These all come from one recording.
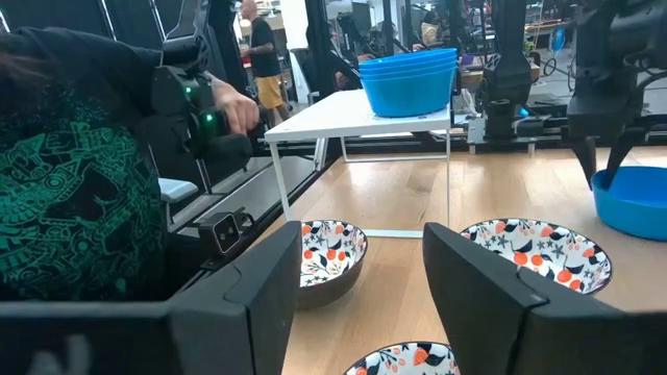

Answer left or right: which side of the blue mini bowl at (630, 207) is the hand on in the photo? Left
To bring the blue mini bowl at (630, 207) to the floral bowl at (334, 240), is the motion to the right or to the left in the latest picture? Left
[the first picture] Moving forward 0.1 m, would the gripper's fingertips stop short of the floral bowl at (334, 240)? Yes
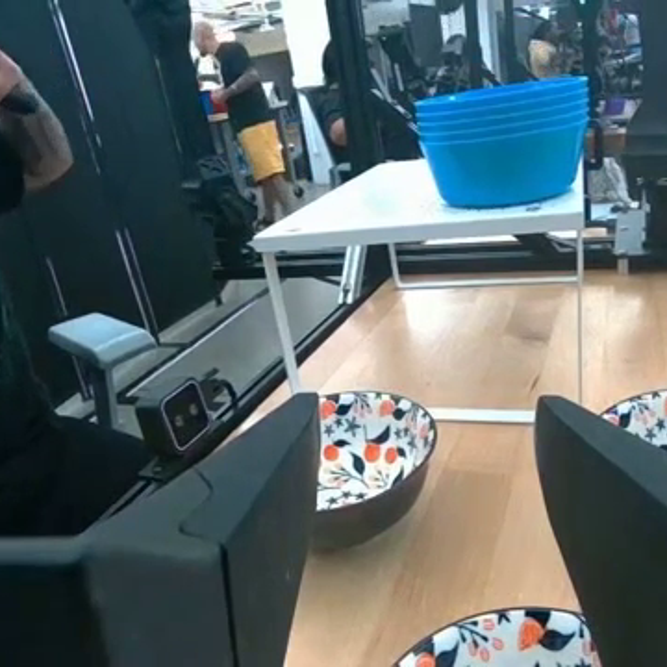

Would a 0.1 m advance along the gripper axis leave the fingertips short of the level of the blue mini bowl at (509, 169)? Yes
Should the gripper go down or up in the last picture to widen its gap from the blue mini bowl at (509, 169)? Down
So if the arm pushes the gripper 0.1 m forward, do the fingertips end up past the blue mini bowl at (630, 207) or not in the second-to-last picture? No
